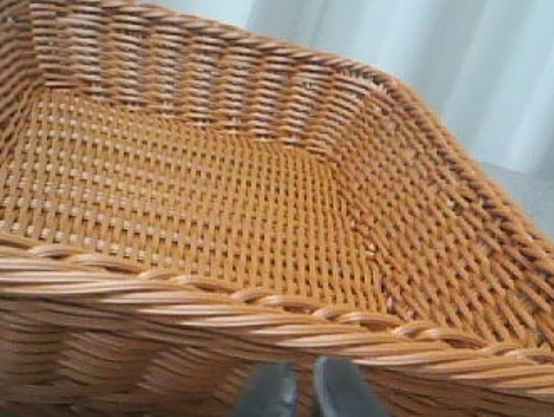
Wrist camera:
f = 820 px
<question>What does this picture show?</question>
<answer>An empty brown wicker basket seen from the wrist camera, with the tips of the gripper at the bottom edge.</answer>
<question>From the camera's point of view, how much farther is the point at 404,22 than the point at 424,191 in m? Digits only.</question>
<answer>0.286</answer>
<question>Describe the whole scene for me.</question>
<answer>A brown woven wicker basket fills most of the view, and there's nothing inside it. Pale, ridged material that looks like a curtain or panel is behind it. Two dark gripper fingertips poke in at the bottom edge.</answer>
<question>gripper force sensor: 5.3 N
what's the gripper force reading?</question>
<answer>5.3 N</answer>
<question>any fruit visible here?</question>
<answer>No, there's no fruit in view.</answer>
